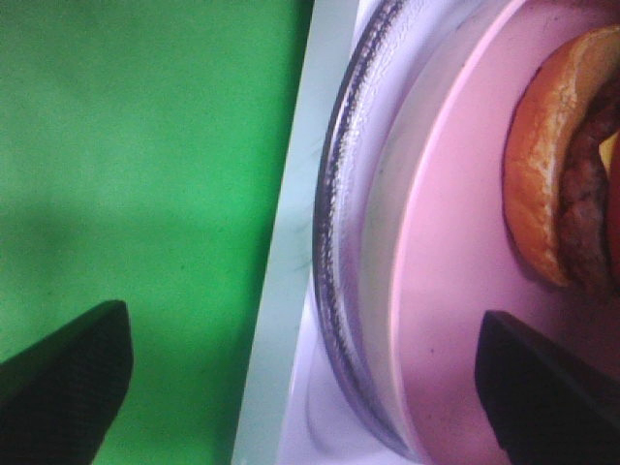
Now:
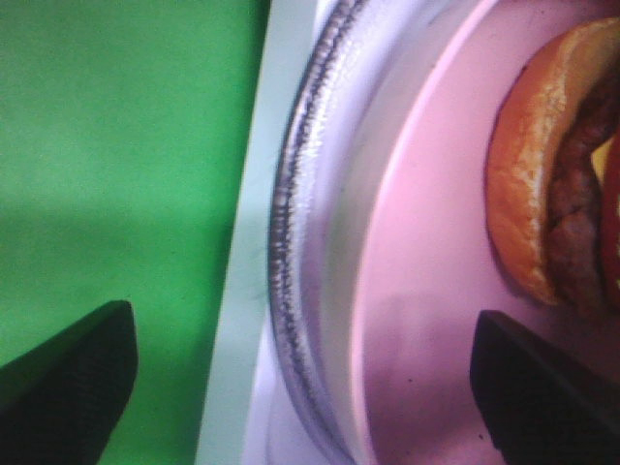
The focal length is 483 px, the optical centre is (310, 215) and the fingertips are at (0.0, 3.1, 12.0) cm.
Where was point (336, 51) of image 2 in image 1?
[374, 52]
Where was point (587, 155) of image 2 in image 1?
[595, 147]
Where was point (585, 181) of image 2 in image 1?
[594, 170]
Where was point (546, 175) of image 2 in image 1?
[559, 165]
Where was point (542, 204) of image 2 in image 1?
[554, 192]
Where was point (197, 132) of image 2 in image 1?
[244, 125]
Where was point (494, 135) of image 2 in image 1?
[511, 129]
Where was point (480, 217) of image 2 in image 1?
[498, 205]
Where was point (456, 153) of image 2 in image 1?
[477, 145]
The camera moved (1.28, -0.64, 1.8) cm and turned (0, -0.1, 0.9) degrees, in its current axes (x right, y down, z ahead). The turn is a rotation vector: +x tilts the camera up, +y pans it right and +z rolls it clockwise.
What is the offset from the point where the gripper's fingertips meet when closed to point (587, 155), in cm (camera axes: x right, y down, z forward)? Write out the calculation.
Match in image 1: (595, 147)
Lens distortion: small
Corrected for the turn = (595, 147) rotated by (0, 0.1, -0.9) degrees = (595, 142)
Disparity in y = 142 - 155 = -13 px
Pixels from centre = 142 - 215 = -73 px
Depth = (focal length × move down - pixels from centre × move ahead) / disparity = (483 × (-0.64) - (-73) × 1.8) / (-13) = (-309.12 - (-131.4)) / (-13) = -177.72 / (-13) = 13.7 cm
Right of the camera = (x - centre x) × depth / focal length = (587 - 310) × 13.7 / 483 = 7.9 cm
Down from the camera = (y - centre y) × depth / focal length = (155 - 215) × 13.7 / 483 = -1.7 cm
From the fingertips = (right, down, depth) - fingertips = (7.9, -1.7, 13.7) - (0.0, 3.1, 12.0) = (7.9, -4.8, 1.7) cm
Would the fingertips close on that exact spot? no
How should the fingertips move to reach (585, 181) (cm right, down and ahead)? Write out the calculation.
Match in image 1: (594, 170)
Lens distortion: small
Corrected for the turn = (594, 170) rotated by (0, 0.1, -0.9) degrees = (594, 165)
Disparity in y = 165 - 181 = -16 px
Pixels from centre = 165 - 215 = -50 px
Depth = (focal length × move down - pixels from centre × move ahead) / disparity = (483 × (-0.64) - (-50) × 1.8) / (-16) = (-309.12 - (-90)) / (-16) = -219.12 / (-16) = 13.7 cm
Right of the camera = (x - centre x) × depth / focal length = (585 - 310) × 13.7 / 483 = 7.8 cm
Down from the camera = (y - centre y) × depth / focal length = (181 - 215) × 13.7 / 483 = -1.0 cm
From the fingertips = (right, down, depth) - fingertips = (7.8, -1.0, 13.7) - (0.0, 3.1, 12.0) = (7.8, -4.1, 1.7) cm
Would the fingertips close on that exact spot? no
